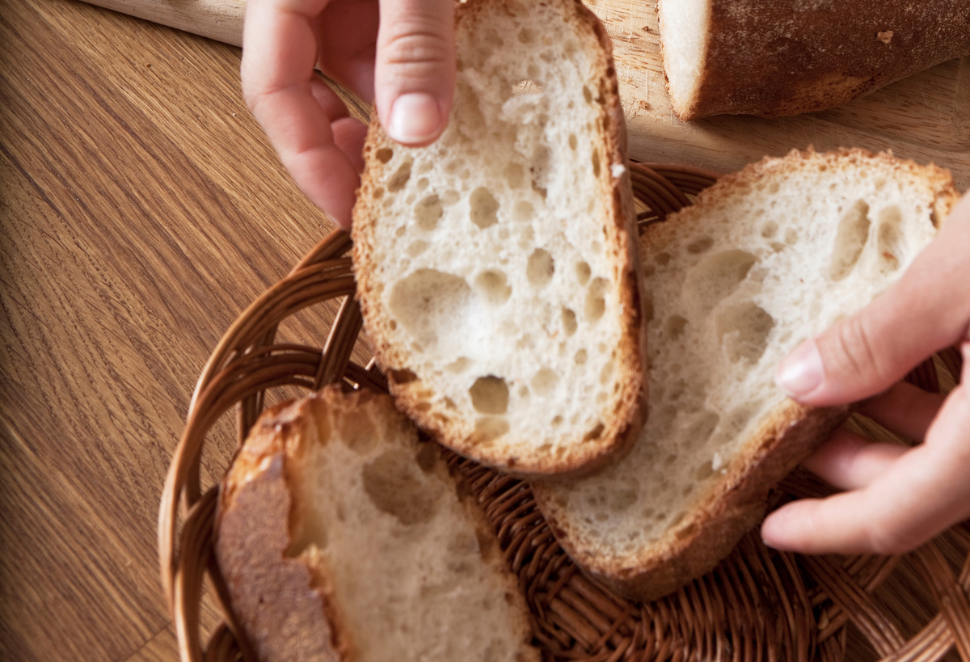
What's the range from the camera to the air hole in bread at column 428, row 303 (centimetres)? Around 30.8 centimetres.
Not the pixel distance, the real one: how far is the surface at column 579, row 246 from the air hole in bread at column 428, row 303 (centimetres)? Approximately 4.5 centimetres.
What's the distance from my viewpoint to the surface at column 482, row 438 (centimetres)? About 29.2 centimetres from the camera.
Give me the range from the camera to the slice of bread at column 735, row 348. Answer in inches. 11.9 inches or so.
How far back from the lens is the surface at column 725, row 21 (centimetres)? The surface at column 725, row 21 sits about 35.5 centimetres away.
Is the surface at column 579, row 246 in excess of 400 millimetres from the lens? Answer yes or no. No.
